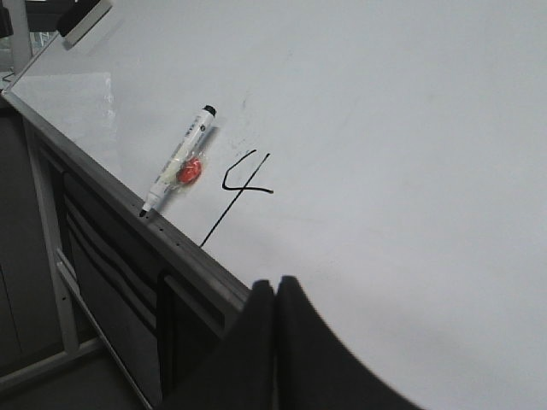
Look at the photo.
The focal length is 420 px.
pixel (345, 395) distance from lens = 6.3cm
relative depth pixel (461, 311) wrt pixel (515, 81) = -5.3cm
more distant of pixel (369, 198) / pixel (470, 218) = Pixel (369, 198)
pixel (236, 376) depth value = 6.9cm
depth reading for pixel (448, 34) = 34.6cm
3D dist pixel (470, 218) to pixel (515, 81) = 10.9cm
